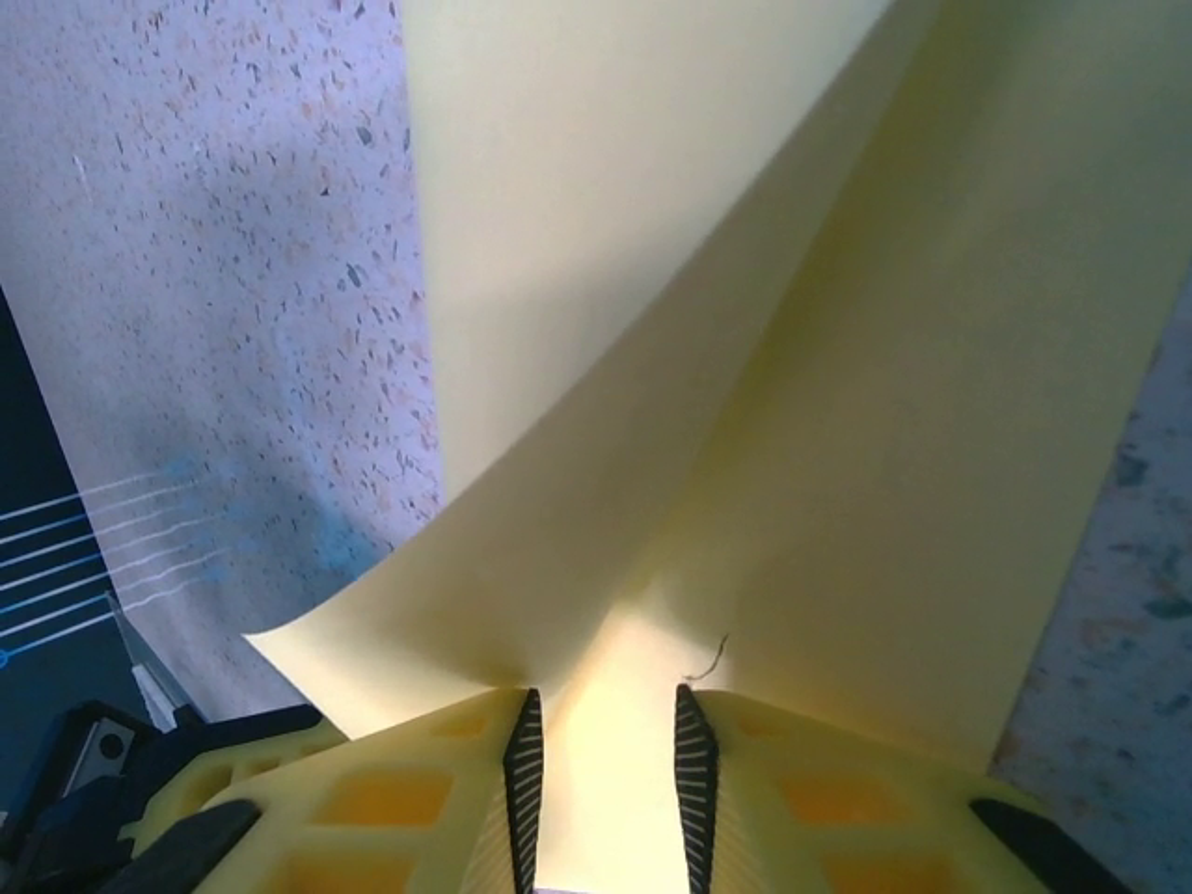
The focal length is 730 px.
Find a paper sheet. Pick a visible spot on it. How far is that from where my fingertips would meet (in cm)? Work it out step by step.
Where the fingertips would meet: pixel (609, 725), depth ≈ 9.3 cm
Paper sheet: pixel (876, 522), depth ≈ 7.3 cm
Ahead = object depth - fingertip depth = 7.3 - 9.3 = -2.0 cm
Right of the fingertips ≈ 2.7 cm
Down from the fingertips ≈ -2.8 cm
Distance = √(ahead² + right² + down²) = √((-2.0)² + 2.7² + (-2.8)²) = 4.4 cm
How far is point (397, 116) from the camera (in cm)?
11.1
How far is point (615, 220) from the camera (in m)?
0.086
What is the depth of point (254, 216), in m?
0.161
